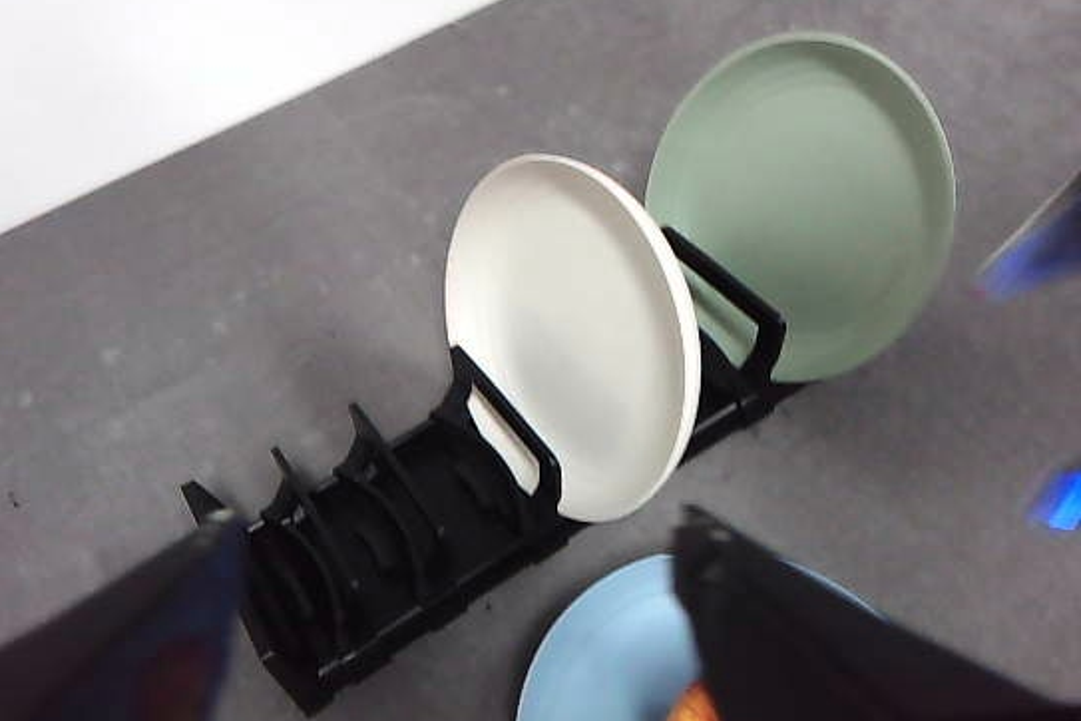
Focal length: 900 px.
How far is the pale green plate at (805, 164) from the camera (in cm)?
52.8
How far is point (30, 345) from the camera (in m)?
0.693
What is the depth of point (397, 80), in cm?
84.4
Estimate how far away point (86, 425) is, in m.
0.637
